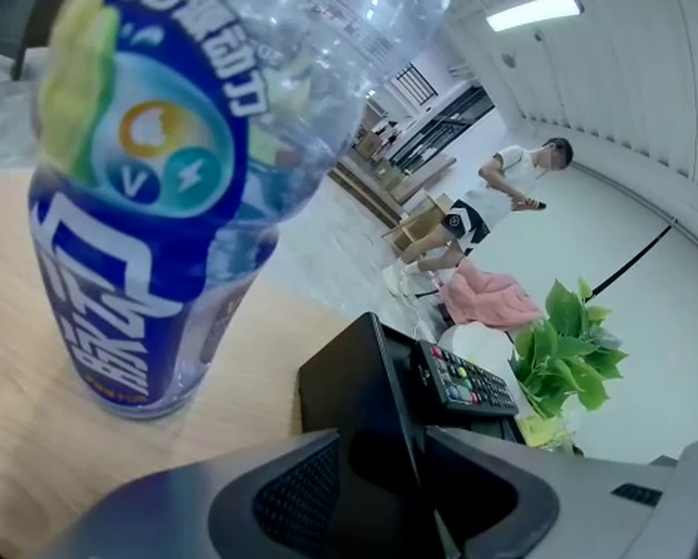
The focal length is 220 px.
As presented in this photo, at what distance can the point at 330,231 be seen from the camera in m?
1.676

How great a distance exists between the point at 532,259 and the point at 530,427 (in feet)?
7.694

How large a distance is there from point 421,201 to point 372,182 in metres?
0.870

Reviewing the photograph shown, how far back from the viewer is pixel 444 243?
155.3cm

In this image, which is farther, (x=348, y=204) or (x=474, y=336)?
(x=348, y=204)

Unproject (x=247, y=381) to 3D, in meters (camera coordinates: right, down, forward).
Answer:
(-0.069, 0.064, 0.133)

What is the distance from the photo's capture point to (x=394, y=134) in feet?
19.851

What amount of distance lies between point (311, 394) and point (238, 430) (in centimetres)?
5.2

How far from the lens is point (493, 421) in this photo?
0.168 m

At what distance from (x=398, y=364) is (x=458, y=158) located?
4.522 m

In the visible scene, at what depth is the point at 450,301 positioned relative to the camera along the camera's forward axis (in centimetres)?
170.6

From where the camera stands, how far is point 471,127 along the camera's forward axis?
377.8 centimetres

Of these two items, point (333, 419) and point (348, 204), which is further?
point (348, 204)

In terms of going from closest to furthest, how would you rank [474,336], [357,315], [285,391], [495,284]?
[285,391], [357,315], [474,336], [495,284]

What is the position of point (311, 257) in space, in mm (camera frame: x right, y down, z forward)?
(-208, -120, 1251)

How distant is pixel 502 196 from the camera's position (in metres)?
1.228

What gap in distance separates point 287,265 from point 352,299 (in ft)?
1.323

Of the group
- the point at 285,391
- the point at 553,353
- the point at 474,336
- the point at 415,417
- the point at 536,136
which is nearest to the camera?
the point at 415,417

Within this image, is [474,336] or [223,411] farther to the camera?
[474,336]

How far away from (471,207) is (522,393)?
1388 mm

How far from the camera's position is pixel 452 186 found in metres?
3.329

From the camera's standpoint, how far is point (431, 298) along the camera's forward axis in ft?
7.450

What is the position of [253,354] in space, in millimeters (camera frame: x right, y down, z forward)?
(-69, 51, 150)
